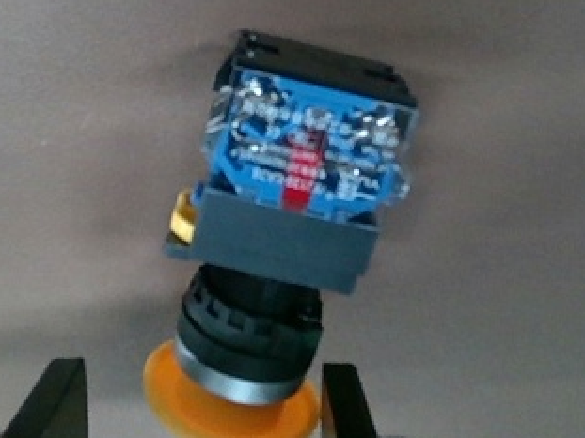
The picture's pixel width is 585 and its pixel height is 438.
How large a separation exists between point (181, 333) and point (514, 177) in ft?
0.26

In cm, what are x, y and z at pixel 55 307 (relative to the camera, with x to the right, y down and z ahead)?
(-5.7, 2.1, 17.4)

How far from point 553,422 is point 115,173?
0.12 meters

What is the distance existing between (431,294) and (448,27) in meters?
0.06

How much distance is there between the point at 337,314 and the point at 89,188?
0.06 metres

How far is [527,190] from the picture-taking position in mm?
161

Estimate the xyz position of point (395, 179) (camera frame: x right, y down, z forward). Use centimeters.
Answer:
(1.8, -0.7, 13.1)

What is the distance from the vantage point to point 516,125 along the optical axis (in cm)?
15.4

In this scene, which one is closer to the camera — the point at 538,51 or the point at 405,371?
the point at 538,51

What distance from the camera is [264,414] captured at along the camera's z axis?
0.15 metres

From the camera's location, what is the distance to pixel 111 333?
0.18 metres

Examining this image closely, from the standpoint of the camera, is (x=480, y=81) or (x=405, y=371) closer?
(x=480, y=81)

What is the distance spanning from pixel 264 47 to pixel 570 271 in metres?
0.09

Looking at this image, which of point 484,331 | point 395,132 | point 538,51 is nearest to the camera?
point 395,132

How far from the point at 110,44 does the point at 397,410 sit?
113 mm

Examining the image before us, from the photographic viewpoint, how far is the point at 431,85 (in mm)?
150

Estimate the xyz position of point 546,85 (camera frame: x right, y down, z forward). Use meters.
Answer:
(0.052, -0.028, 0.150)

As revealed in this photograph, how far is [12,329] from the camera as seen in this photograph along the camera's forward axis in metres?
0.18

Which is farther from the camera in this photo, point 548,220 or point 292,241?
point 548,220

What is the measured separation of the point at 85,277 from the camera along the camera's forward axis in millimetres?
170

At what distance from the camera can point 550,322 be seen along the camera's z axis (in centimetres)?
17.7

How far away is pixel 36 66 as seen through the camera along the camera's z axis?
0.15m

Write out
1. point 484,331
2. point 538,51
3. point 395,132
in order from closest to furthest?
point 395,132 → point 538,51 → point 484,331
